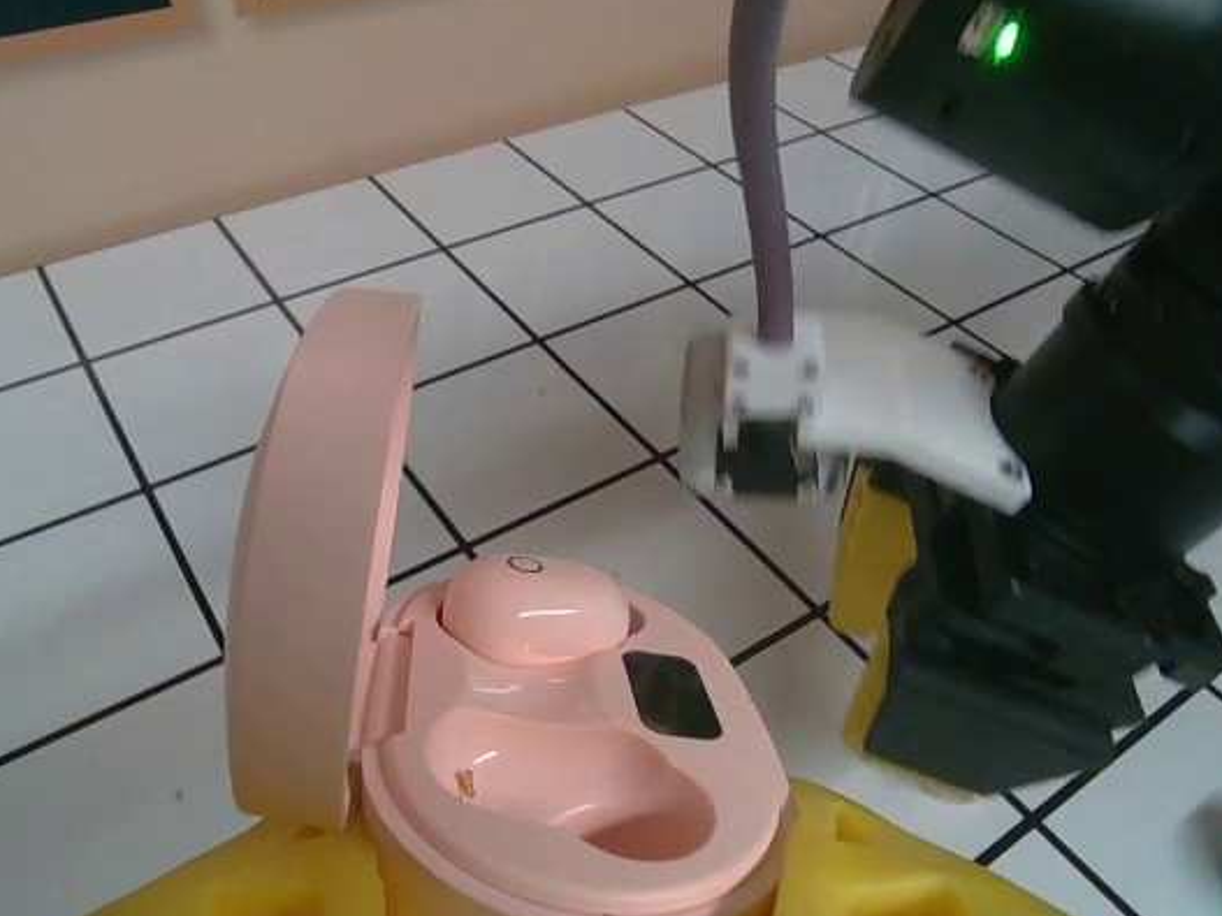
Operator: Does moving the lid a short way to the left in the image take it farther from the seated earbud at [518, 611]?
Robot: yes
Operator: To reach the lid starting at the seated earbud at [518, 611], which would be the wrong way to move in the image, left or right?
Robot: right
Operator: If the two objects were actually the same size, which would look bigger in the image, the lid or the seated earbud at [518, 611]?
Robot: the lid
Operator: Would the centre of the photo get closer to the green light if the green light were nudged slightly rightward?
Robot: no
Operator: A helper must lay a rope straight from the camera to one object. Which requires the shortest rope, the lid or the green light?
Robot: the lid
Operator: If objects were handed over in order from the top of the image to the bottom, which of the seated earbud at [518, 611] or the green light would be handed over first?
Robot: the green light
